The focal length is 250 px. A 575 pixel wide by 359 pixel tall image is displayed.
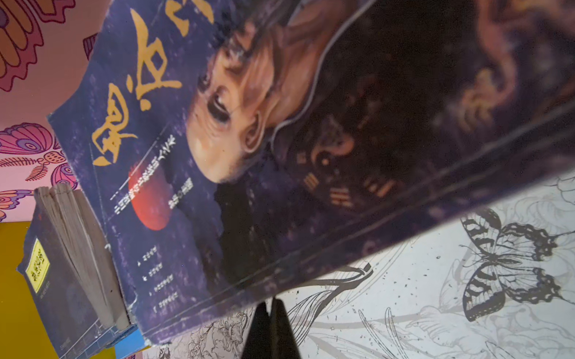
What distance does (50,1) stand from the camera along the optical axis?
23.2cm

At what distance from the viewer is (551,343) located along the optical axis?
0.18 metres

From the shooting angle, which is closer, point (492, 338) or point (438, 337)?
point (492, 338)

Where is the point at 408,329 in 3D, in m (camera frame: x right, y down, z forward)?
(0.108, 0.127, 0.237)

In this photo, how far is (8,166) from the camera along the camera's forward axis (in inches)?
15.70

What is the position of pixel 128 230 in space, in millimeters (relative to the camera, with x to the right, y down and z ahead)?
(-101, 30, 150)

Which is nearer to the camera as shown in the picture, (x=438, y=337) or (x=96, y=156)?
(x=96, y=156)

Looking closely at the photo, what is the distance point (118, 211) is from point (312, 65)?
14.7 centimetres

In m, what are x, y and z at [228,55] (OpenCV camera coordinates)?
(-0.023, -0.044, 0.091)

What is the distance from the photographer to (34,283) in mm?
280

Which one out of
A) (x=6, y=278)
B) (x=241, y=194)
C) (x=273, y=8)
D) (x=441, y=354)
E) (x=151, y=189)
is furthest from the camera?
(x=6, y=278)

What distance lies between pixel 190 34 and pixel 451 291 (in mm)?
256

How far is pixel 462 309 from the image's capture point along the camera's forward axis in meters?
0.21

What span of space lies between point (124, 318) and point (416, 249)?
10.26 inches

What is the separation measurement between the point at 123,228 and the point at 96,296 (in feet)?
0.28

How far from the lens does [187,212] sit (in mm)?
122

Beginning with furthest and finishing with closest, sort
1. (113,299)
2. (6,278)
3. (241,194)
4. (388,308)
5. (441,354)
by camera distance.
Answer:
(6,278) → (388,308) → (441,354) → (113,299) → (241,194)

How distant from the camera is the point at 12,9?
0.740 feet

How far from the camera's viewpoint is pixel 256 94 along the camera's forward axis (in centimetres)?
9.0

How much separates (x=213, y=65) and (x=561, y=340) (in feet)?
0.88

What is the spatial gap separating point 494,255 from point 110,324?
303 millimetres

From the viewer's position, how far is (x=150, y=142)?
0.405ft

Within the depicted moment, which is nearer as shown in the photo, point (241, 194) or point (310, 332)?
point (241, 194)
